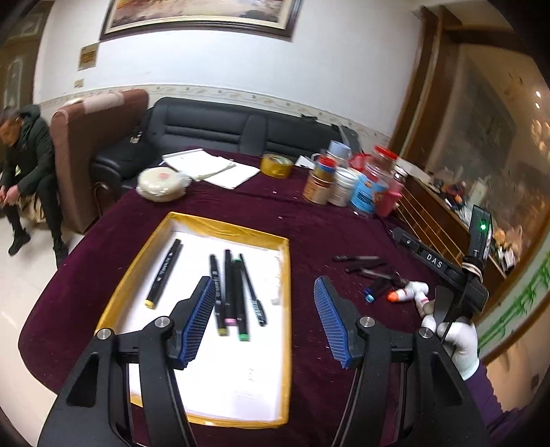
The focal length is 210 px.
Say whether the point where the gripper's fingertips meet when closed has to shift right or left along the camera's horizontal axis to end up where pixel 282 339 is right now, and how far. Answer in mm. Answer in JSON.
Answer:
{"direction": "right", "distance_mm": 26}

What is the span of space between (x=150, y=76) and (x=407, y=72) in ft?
7.869

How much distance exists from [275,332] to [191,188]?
40.9 cm

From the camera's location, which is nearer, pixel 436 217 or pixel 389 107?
pixel 436 217

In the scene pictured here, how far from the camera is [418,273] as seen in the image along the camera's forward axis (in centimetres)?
46.1

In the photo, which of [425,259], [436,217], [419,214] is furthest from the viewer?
[419,214]

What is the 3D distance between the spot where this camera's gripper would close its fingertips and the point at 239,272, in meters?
0.211

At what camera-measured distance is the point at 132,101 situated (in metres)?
1.195

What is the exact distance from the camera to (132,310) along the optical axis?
0.780 feet

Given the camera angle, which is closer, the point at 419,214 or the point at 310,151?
the point at 419,214

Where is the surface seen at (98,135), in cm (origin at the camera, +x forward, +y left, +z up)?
(96.0, 106.9, 58.5)

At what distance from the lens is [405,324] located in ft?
1.059

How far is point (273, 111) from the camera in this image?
1.562 metres

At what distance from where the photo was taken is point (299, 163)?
3.897ft

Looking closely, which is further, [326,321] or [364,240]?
[364,240]

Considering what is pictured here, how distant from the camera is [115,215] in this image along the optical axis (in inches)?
14.55

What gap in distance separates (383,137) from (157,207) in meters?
2.067

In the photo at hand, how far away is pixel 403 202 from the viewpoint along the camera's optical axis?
4.165ft

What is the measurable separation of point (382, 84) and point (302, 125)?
94.1cm

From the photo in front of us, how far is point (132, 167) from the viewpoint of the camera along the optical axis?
1.096 meters

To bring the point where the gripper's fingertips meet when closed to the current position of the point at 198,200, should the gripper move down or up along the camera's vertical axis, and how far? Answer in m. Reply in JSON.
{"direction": "up", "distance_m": 0.098}

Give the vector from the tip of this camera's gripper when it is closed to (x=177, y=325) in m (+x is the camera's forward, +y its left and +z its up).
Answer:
(-0.057, 0.035, -0.005)

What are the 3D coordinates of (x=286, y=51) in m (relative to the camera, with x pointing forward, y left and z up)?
(1.289, -0.178, 1.428)

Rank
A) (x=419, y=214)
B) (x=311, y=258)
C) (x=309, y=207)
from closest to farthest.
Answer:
(x=311, y=258) → (x=309, y=207) → (x=419, y=214)

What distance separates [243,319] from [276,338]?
0.173ft

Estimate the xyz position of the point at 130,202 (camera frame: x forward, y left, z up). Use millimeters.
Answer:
(417, 307, 55)

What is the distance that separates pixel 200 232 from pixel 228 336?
0.203 metres
